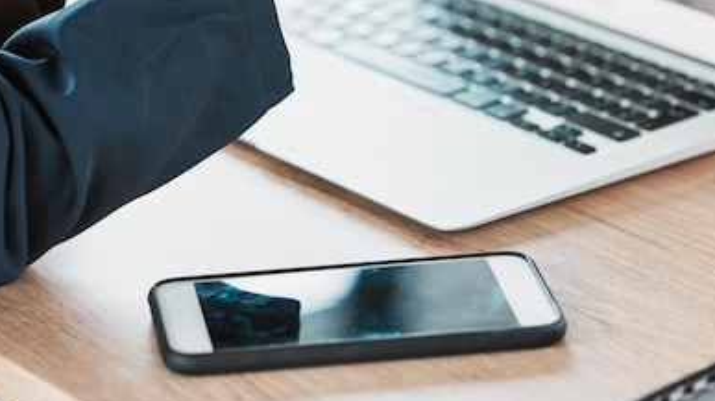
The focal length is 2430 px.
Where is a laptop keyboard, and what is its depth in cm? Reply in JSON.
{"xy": [497, 61], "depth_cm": 110.4}
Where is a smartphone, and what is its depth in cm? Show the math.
Pixel: (353, 311)
Edge pixels: (154, 322), (553, 300)
Span in pixels = sqrt((553 - 154)^2 + (322 - 300)^2) = 400 px
Physical span: about 14.4 cm
Distance from the camera = focal length * physical span / span in pixels = 2430 * 14.4 / 400 = 87.5 cm
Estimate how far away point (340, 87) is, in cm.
107.7
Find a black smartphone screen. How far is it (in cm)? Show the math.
Pixel: (353, 303)
Edge pixels: (202, 311), (501, 296)
Span in pixels = sqrt((501 - 202)^2 + (311 - 296)^2) = 299 px
Physical span: about 10.9 cm
Distance from the camera = focal length * physical span / span in pixels = 2430 * 10.9 / 299 = 88.6 cm
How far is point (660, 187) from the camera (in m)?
1.002
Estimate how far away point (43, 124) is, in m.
0.881
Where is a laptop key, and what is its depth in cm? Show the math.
Pixel: (601, 124)
Edge pixels: (564, 113), (638, 135)
Span in pixels = sqrt((638 - 564)^2 + (135 - 113)^2) = 77 px
Physical span: about 3.3 cm
Distance from the camera = focal length * physical span / span in pixels = 2430 * 3.3 / 77 = 104.1 cm
